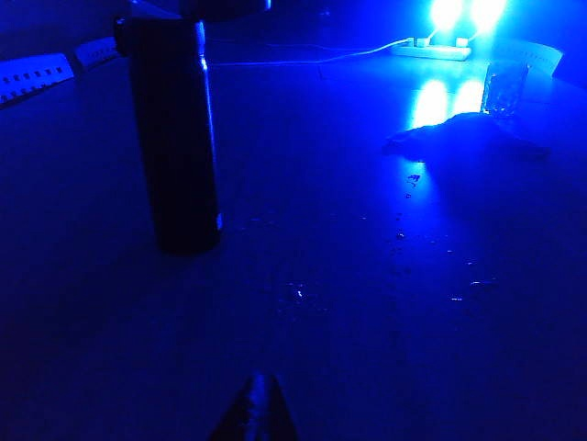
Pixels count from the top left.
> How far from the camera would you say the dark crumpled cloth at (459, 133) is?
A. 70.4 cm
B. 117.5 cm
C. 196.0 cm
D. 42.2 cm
A. 70.4 cm
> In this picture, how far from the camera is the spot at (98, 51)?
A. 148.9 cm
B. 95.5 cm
A. 148.9 cm
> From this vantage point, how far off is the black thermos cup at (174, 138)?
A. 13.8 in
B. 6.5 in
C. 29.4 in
A. 13.8 in
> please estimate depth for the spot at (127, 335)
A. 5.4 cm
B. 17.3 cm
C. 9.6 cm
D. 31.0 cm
D. 31.0 cm
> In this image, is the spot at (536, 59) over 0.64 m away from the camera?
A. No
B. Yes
B. Yes
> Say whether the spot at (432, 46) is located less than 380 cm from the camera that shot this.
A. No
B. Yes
B. Yes
